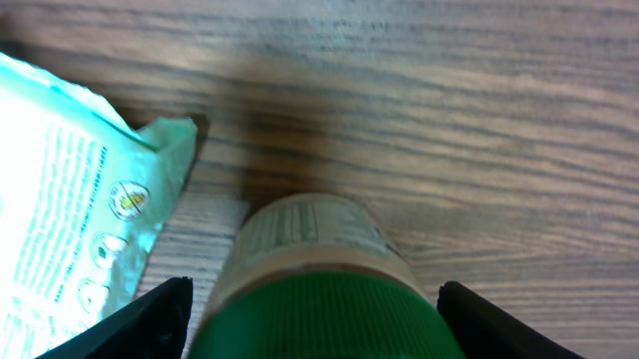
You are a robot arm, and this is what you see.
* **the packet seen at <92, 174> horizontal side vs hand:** Left
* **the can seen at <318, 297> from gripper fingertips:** 3.4 cm
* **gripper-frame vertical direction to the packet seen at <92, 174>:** Up
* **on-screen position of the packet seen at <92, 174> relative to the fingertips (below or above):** Above
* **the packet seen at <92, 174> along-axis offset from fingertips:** 1.5 cm
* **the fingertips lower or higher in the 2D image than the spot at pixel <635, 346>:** Higher
